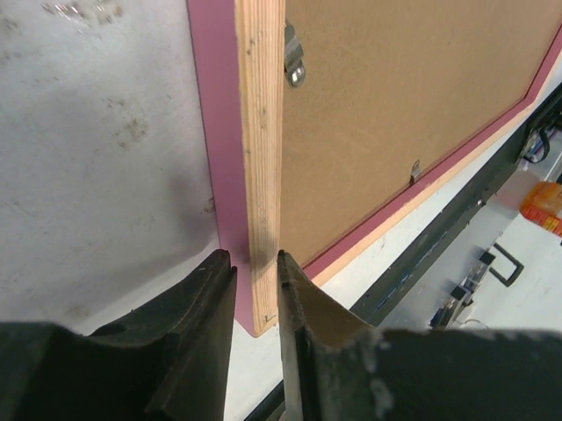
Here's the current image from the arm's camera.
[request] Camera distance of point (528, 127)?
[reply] ~19 inches.
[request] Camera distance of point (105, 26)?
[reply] ~3 inches.
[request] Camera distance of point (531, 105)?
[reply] ~15 inches.
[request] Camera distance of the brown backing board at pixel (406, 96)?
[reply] ~8 inches.
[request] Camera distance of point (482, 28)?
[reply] ~9 inches.
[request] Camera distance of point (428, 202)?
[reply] ~14 inches.
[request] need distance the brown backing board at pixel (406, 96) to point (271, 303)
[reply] ~5 inches.
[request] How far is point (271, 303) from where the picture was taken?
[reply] ~7 inches.
